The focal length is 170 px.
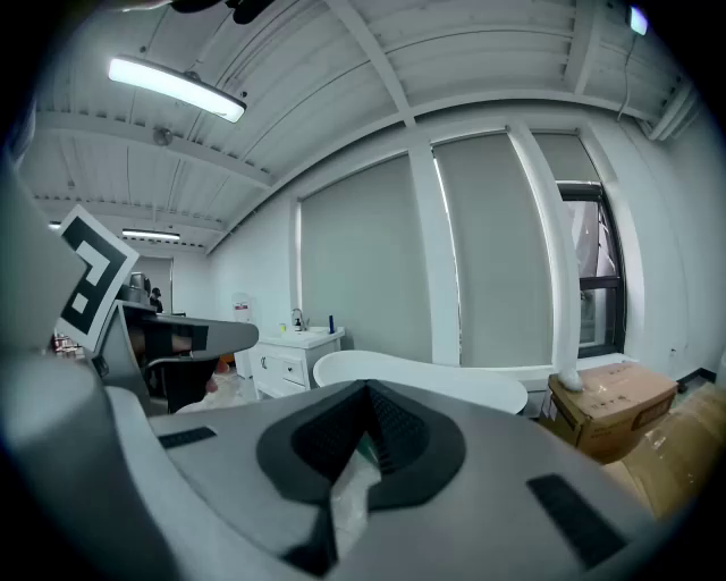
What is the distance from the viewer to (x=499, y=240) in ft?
3.695

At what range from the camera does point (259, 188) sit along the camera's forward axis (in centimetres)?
220.8

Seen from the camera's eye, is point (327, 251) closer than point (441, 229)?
No

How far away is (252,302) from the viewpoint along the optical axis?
254.4cm

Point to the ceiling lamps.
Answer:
(176, 90)

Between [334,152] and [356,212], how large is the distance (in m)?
0.882

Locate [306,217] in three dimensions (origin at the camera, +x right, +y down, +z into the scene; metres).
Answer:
(-0.804, -1.109, 2.141)

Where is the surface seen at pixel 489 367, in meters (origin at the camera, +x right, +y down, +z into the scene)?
(0.997, 0.550, 1.170)

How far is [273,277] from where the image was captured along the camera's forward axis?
2.219m

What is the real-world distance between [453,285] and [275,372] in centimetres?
172.9

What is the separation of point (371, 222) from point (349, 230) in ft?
0.874

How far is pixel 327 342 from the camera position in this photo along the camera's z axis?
148.2cm

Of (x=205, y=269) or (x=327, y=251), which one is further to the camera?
(x=205, y=269)

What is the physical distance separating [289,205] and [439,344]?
243.0 centimetres

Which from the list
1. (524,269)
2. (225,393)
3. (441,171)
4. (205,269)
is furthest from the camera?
(205,269)

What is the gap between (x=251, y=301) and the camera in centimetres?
253.3

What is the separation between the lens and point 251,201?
2.386m

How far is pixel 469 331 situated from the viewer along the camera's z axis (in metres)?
1.259
